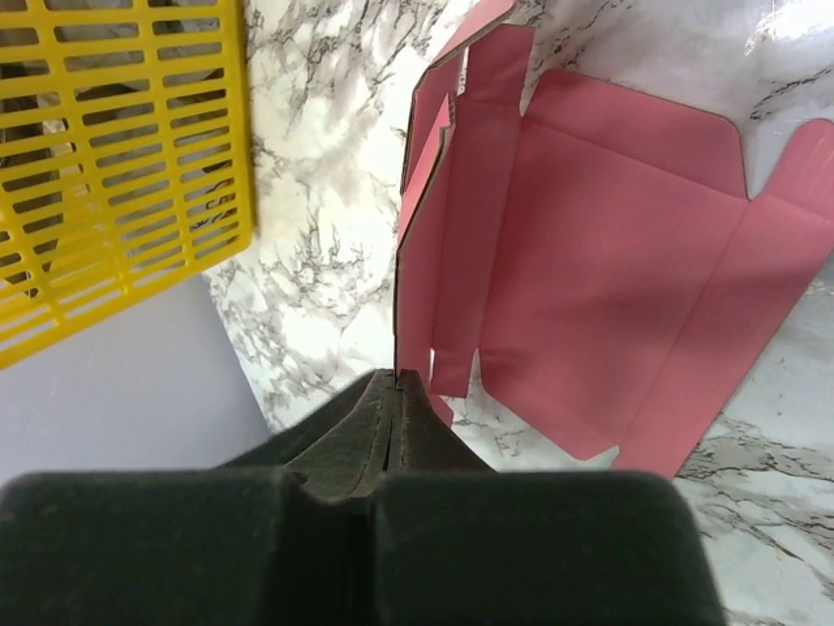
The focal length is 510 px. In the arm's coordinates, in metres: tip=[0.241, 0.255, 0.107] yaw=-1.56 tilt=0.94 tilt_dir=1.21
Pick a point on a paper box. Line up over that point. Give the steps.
Paper box: pixel (587, 244)
Where the gripper would land: (583, 290)
Error right in the image ≈ -0.003 m
Error up in the image ≈ 0.018 m
Image right, in the arm's axes = (cos(yaw), sin(yaw)) = (cos(-1.56), sin(-1.56)) = (0.011, -1.000)
Image up, in the arm's axes = (-sin(yaw), cos(yaw)) = (1.000, 0.011)
Move = error right × image right + error up × image up = -0.003 × (0.011, -1.000) + 0.018 × (1.000, 0.011) = (0.018, 0.003) m
Goal = tip + move = (0.241, 0.255) + (0.018, 0.003) = (0.259, 0.258) m
Length of the move = √(0.018² + 0.003²) = 0.018 m
Lined up already (within 0.02 m)? 0.018 < 0.02, so yes
